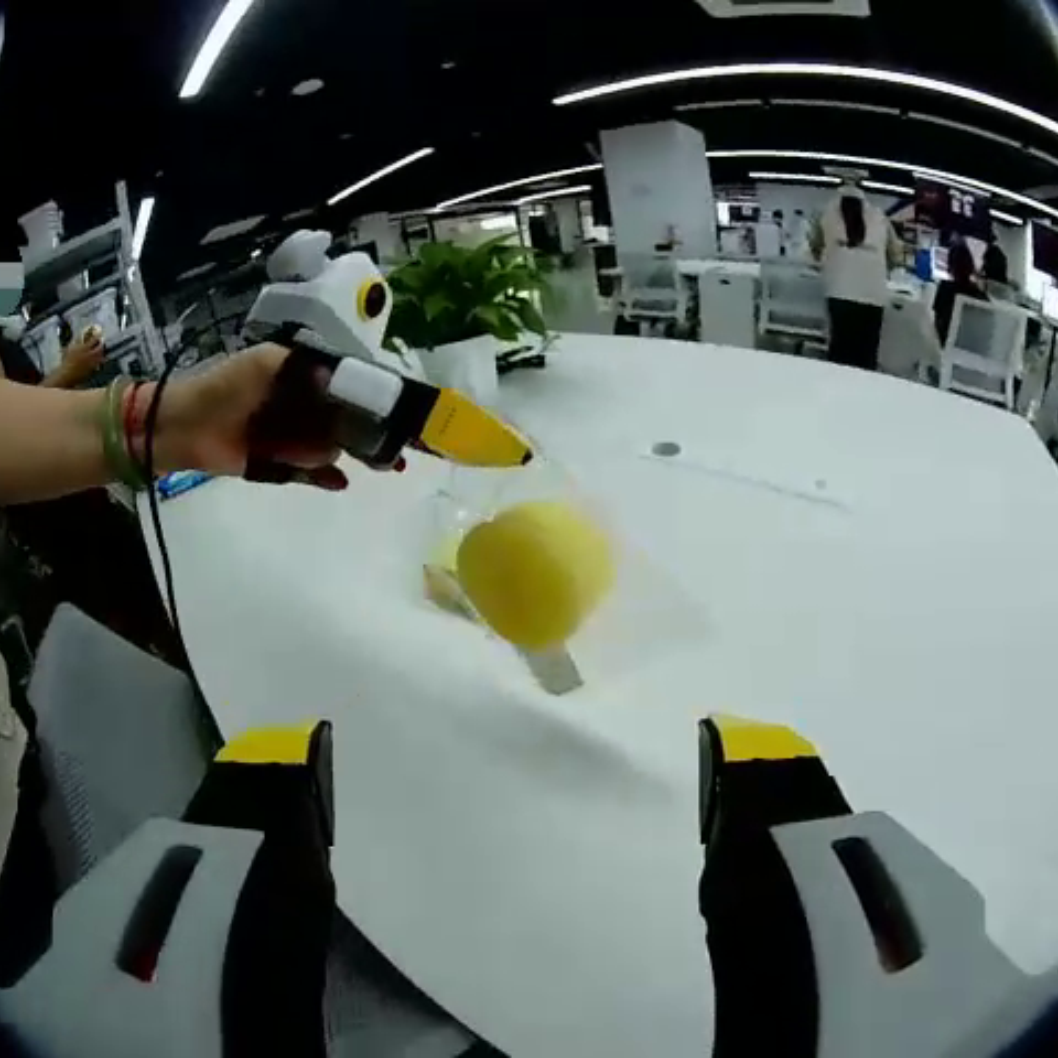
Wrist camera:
Using a camera frame where z increases straight out from the lens, is the z value of the potted plant larger than that of the round yellow silicone block at pixel column 538, row 563? Answer in JSON.
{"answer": "yes"}
Of the statements the potted plant is nearer or the round yellow silicone block at pixel column 538, row 563 is nearer, regarding closeness to the lens, which one is an error? Answer in JSON.
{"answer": "the potted plant is nearer"}
